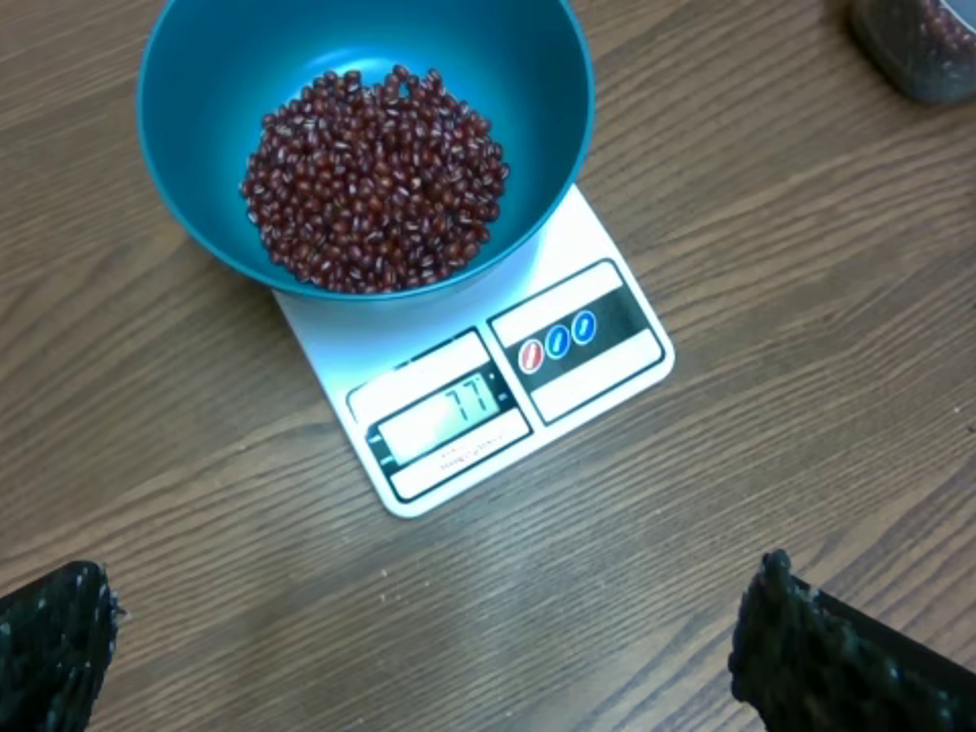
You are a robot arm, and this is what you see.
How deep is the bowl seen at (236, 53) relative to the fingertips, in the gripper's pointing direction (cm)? About 24.2 cm.
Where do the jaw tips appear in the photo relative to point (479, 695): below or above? The jaw tips appear above point (479, 695) in the photo.
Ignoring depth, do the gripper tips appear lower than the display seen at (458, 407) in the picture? Yes.
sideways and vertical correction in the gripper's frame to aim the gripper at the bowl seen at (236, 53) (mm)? It's 86 mm left and 69 mm up in the gripper's frame.
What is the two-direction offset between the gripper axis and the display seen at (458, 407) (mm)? It's 10 mm right and 76 mm down.
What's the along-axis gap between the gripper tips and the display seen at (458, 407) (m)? 0.190 m from the fingertips.
